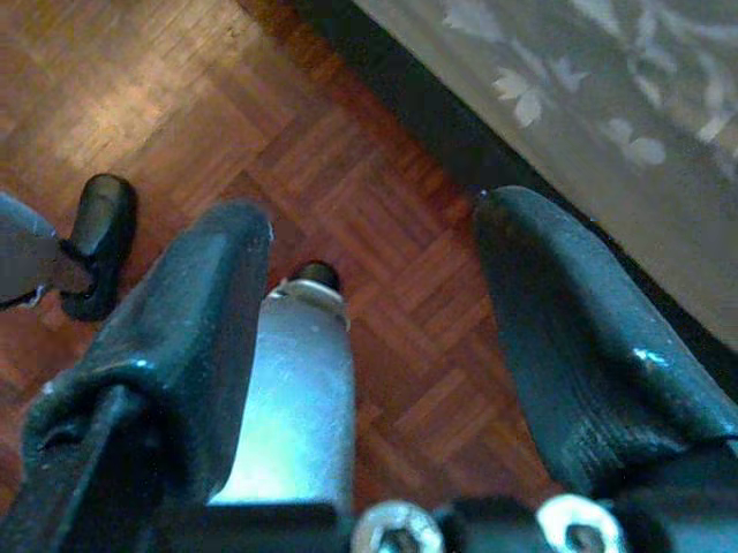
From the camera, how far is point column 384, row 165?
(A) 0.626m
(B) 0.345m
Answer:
(A) 0.626m
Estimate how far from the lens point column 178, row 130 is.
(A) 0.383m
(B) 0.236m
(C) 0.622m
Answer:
(C) 0.622m
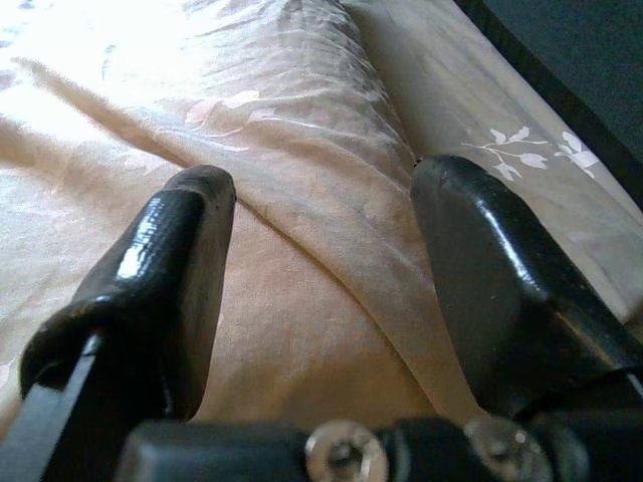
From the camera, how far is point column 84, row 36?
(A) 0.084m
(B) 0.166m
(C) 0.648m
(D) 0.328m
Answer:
(D) 0.328m
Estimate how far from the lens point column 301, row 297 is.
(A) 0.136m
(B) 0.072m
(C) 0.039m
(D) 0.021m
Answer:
(A) 0.136m
